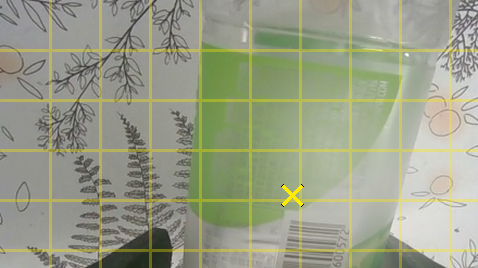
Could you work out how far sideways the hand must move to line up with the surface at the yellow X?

5 mm to the right

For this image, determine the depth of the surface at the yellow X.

96 mm

